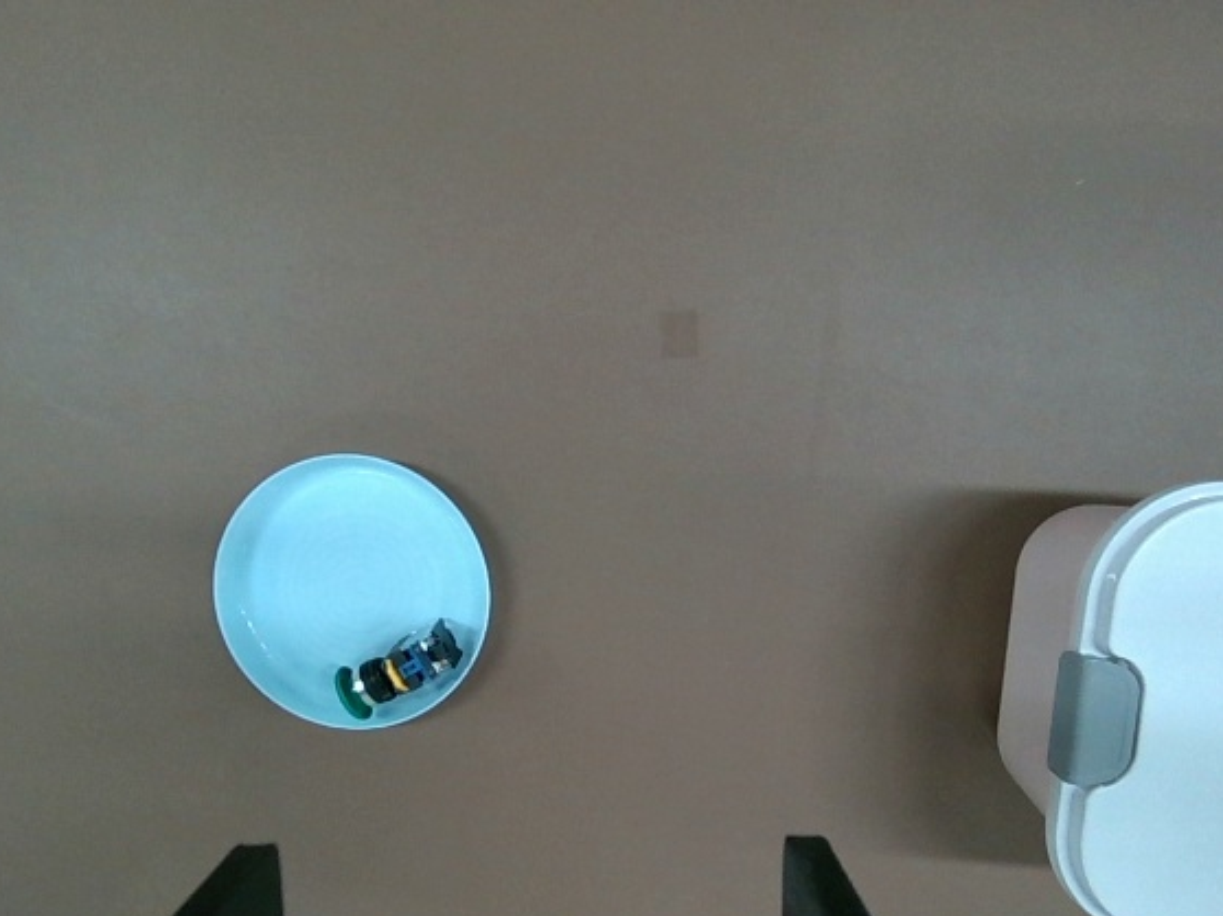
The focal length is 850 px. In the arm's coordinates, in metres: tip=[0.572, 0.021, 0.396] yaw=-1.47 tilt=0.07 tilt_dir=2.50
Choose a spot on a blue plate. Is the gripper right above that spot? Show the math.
Blue plate: at (323, 568)
Where the gripper would land: (607, 542)
Error right in the image ≈ -0.193 m
Error up in the image ≈ -0.016 m
Image right, in the arm's axes = (cos(yaw), sin(yaw)) = (cos(-1.47), sin(-1.47)) = (0.101, -0.995)
Image up, in the arm's axes = (-sin(yaw), cos(yaw)) = (0.995, 0.101)
Move = error right × image right + error up × image up = -0.193 × (0.101, -0.995) + (-0.016) × (0.995, 0.101) = (-0.035, 0.190) m
New position = tip + move = (0.572, 0.021) + (-0.035, 0.190) = (0.537, 0.211) m
Distance to move = √((-0.035)² + 0.190²) = 0.193 m
Lined up (within 0.02 m)? 0.193 ≥ 0.02, so no
